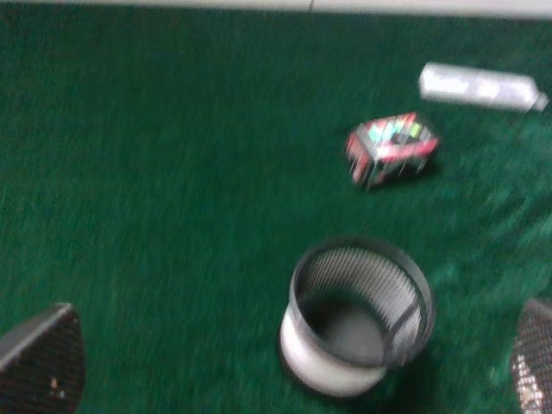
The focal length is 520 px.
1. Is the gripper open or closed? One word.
Open
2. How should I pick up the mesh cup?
Gently, by its sides
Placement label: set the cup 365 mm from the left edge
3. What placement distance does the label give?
The label gives 365 mm.
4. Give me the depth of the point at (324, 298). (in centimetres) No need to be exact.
~40 cm
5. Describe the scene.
A round, dark-rimmed mesh cup with a pale lower part stands on a dark green surface. Beyond it are a small box-shaped item in red, black and white and a whitish, bottle-like object lying on its side. Two dark gripper fingers show at the lower left and right edges.
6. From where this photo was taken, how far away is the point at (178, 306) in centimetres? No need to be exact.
~39 cm
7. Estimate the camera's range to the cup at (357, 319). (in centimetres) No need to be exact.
~39 cm
